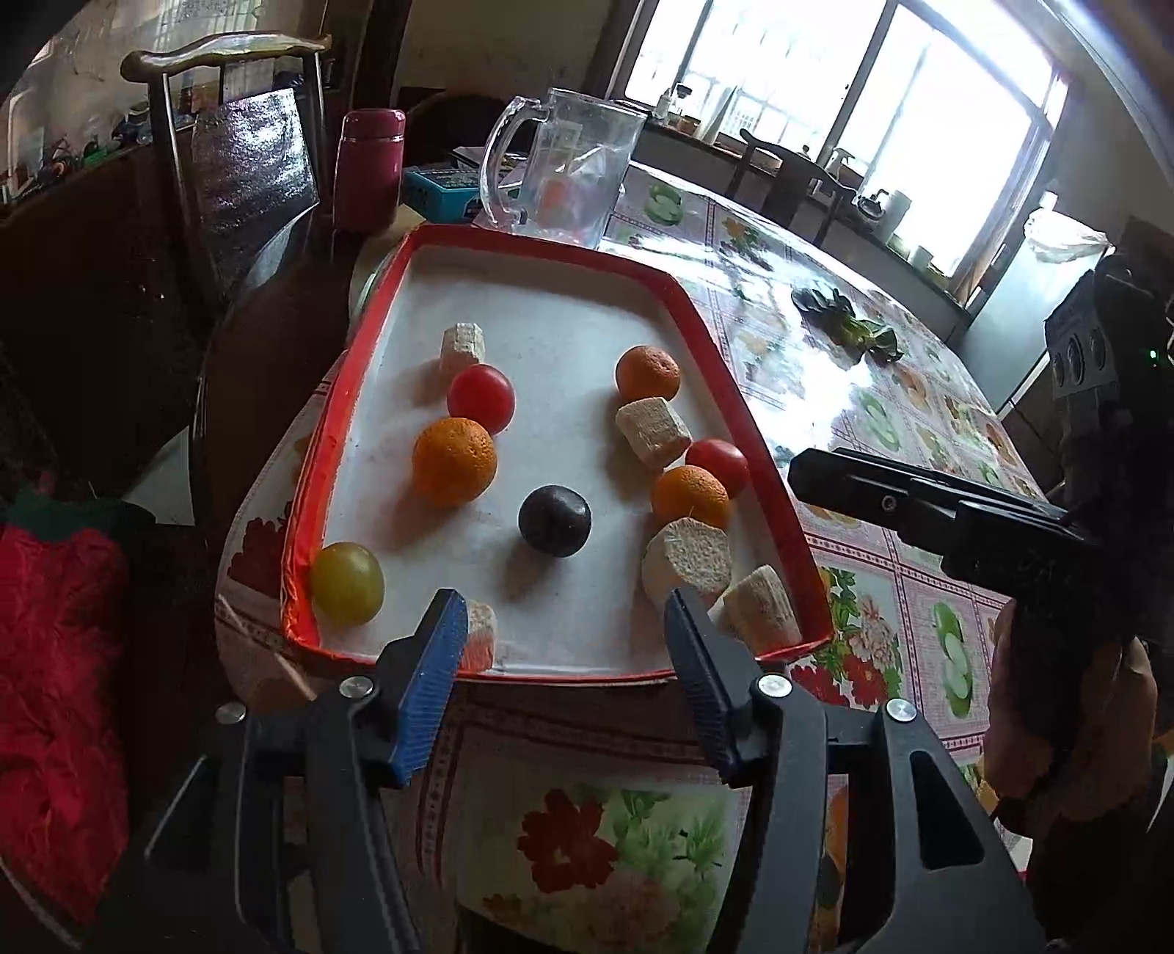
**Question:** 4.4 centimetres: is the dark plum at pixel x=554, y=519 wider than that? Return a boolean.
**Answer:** false

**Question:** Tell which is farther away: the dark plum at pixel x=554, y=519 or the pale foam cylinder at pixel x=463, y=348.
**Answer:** the pale foam cylinder

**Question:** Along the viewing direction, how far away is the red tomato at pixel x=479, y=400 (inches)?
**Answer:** 7.5 inches

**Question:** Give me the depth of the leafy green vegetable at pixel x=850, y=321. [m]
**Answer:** 0.441 metres

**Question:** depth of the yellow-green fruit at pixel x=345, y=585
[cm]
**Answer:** 12.9 centimetres

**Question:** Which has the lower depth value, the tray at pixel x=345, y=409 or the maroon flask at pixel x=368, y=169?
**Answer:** the tray

